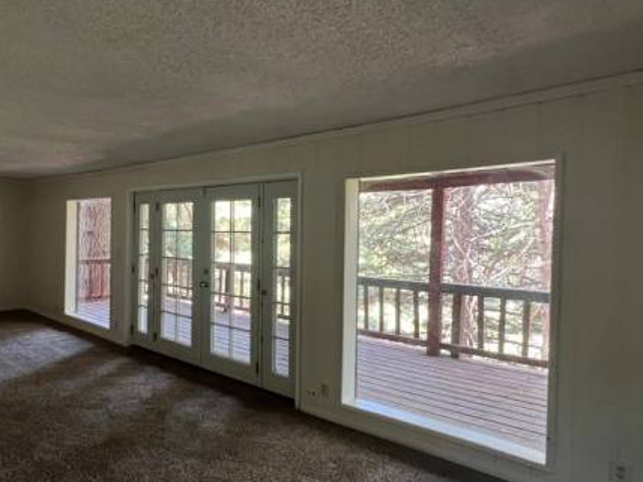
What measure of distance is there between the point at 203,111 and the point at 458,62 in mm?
1616

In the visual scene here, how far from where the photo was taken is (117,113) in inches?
117

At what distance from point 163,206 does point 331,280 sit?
2.52 metres

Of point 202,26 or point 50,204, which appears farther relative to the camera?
point 50,204

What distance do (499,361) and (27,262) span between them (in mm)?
7199

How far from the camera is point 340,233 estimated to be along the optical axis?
145 inches

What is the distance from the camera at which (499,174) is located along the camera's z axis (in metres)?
4.71

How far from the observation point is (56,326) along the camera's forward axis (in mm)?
6199

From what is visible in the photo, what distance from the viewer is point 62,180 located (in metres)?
6.44

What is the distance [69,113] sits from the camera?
9.66ft

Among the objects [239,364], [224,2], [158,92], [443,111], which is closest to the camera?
[224,2]

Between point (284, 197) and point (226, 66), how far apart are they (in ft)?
6.48

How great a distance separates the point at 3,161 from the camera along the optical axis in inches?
201

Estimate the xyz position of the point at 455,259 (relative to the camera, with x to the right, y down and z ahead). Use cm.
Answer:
(155, 21, 584)

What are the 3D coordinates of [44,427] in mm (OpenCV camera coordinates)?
(-2039, 1361, 3120)

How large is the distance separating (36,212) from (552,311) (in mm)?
7288

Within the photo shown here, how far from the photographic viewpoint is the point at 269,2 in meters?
1.59

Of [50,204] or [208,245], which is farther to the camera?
[50,204]

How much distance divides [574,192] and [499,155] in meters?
0.46

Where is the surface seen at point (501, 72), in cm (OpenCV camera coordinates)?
(88, -85, 246)

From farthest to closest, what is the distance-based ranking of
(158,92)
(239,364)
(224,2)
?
(239,364)
(158,92)
(224,2)

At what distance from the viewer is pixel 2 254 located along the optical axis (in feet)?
23.2
